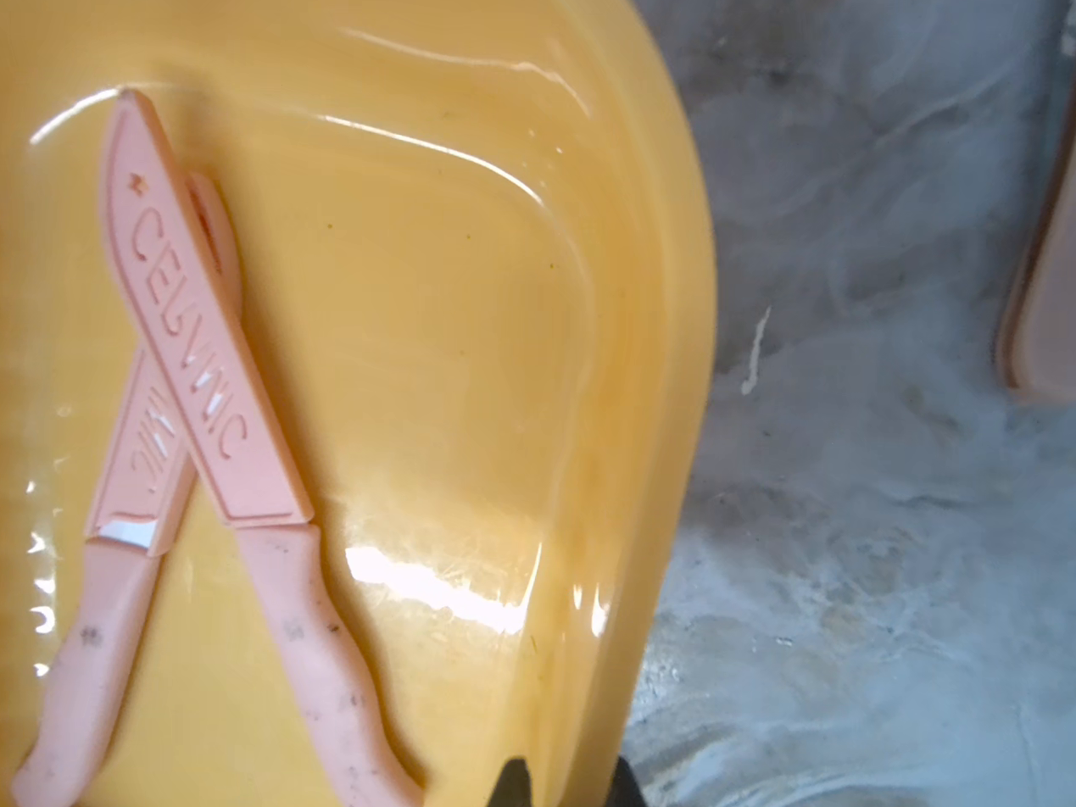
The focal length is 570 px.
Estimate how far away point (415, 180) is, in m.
0.12
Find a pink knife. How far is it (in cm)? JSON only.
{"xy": [164, 264], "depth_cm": 11.9}
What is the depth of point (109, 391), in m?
0.14
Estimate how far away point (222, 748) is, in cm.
15.6
